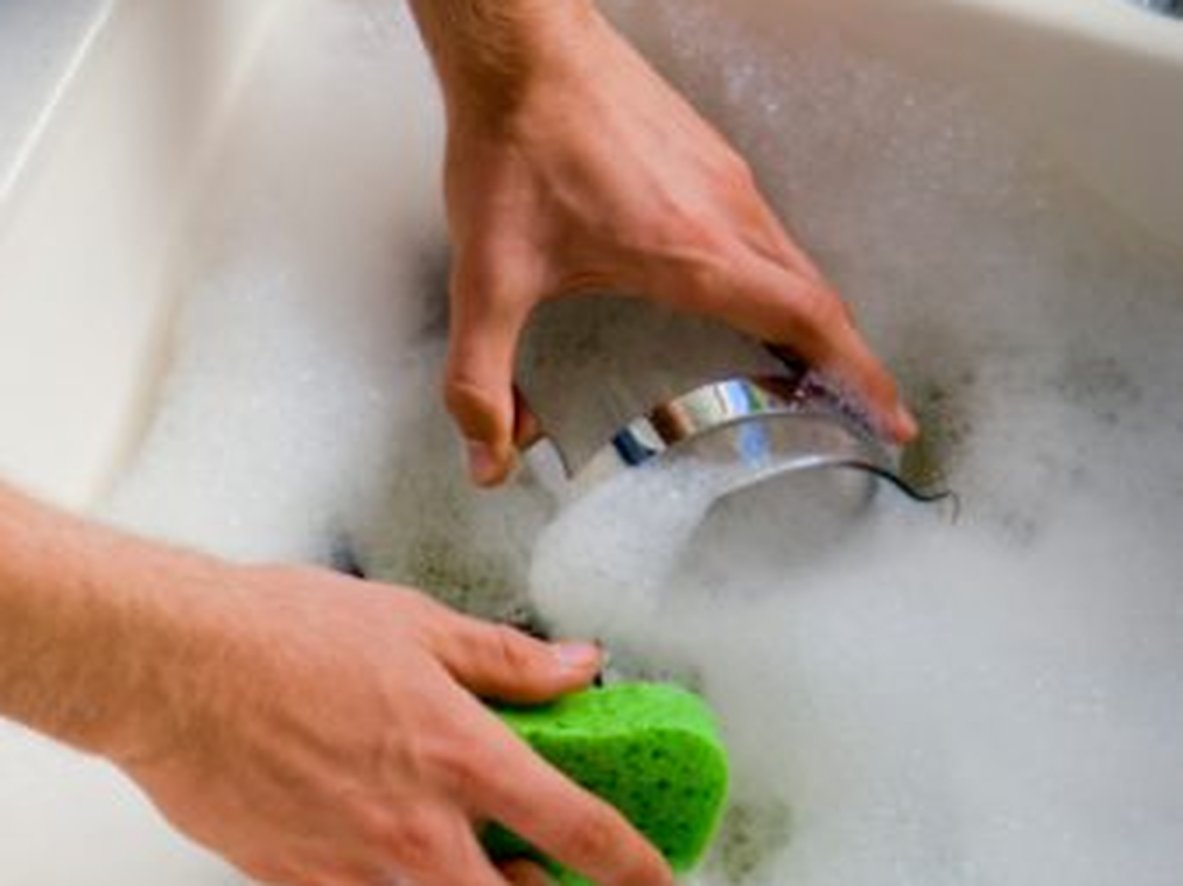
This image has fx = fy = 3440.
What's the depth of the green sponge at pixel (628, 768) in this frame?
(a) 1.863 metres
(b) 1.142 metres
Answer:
b
